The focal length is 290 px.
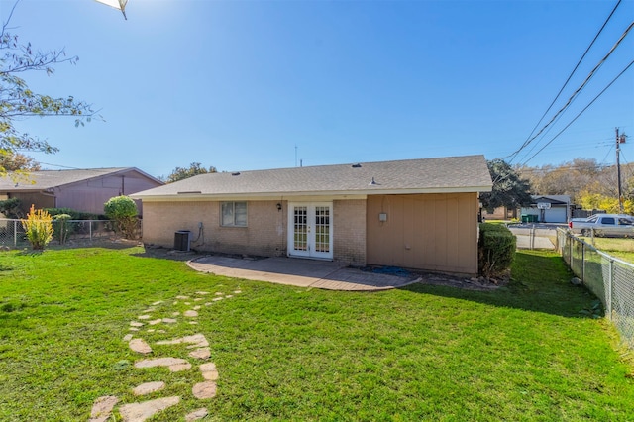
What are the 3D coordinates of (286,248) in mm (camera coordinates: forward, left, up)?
(10383, 1073, -1319)

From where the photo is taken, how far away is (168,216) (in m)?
12.9

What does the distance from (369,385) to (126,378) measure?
2449mm

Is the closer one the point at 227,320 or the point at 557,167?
the point at 227,320

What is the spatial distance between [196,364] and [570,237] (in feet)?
36.7

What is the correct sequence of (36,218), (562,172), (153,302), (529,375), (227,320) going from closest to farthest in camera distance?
1. (529,375)
2. (227,320)
3. (153,302)
4. (36,218)
5. (562,172)

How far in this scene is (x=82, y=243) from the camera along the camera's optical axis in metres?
13.5

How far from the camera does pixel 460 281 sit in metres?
7.41

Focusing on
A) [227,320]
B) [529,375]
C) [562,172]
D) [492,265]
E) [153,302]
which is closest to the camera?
[529,375]

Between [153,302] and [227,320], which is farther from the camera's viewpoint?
[153,302]

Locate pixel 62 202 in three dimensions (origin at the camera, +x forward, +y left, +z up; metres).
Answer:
(17.41, 15.13, 0.50)

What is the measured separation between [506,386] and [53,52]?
8.70 m

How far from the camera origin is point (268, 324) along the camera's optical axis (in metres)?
4.47

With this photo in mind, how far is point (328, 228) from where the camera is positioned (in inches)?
379

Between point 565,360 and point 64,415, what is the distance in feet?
16.9

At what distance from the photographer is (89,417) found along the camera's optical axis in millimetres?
2398

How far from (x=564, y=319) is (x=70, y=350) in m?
7.23

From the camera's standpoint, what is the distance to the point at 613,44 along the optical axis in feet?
17.2

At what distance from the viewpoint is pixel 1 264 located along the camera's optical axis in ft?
28.0

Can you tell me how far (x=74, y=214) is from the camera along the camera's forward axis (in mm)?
16078

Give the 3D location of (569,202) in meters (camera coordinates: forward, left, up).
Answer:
(35.44, -30.55, 1.02)

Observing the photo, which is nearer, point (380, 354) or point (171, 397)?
point (171, 397)

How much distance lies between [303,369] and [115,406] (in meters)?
1.74
